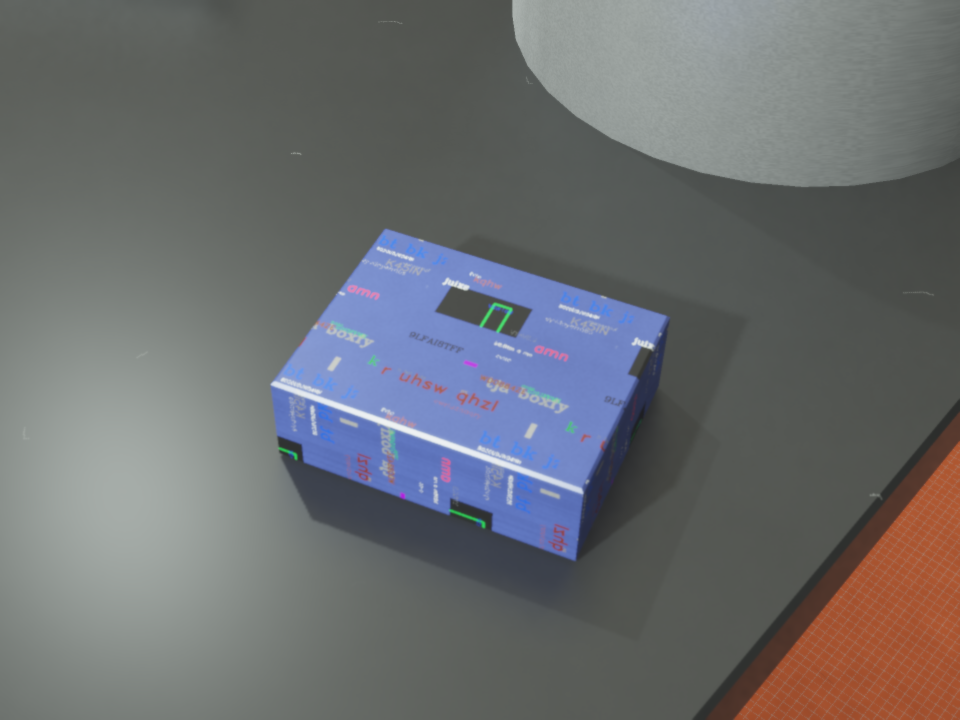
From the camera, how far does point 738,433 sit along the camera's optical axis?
0.399 metres

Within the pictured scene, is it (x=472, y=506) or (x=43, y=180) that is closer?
(x=472, y=506)

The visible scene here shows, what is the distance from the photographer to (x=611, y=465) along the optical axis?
1.229 ft

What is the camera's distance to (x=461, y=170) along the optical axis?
476 millimetres

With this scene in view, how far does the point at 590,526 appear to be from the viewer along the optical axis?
0.373 m

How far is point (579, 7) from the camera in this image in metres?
0.467

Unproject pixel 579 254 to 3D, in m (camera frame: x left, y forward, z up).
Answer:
(-0.031, 0.449, 0.033)

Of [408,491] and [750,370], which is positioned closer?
[408,491]

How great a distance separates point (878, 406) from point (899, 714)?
0.927 m

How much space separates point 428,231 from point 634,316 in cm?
9.3

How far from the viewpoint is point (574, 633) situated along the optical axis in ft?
1.160

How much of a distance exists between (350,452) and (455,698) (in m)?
0.072

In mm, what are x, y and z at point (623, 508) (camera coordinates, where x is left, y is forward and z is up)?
(-38, 380, -39)

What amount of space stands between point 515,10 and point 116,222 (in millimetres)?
169

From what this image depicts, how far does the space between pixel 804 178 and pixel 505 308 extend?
13.7 centimetres

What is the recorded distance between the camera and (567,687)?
34.3 cm

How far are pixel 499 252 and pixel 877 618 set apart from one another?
3.207 feet

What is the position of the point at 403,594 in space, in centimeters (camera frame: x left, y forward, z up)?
(1.9, 36.0, -5.9)

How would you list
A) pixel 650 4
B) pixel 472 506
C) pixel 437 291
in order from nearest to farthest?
1. pixel 472 506
2. pixel 437 291
3. pixel 650 4

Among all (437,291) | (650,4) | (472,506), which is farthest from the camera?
(650,4)

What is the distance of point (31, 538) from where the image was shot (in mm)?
370

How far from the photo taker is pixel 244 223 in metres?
0.456
